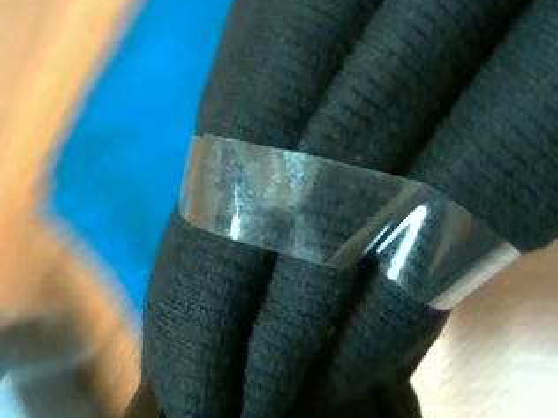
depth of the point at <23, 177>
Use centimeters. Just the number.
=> 56.4
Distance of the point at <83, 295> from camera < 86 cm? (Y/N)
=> Y
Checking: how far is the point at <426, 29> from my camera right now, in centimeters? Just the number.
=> 6.2
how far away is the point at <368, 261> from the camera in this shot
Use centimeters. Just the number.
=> 6.8
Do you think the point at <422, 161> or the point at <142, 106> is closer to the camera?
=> point at <422, 161>
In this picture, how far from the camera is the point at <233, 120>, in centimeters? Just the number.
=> 6.7
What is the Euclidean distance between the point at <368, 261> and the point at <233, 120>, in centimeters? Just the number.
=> 2.3
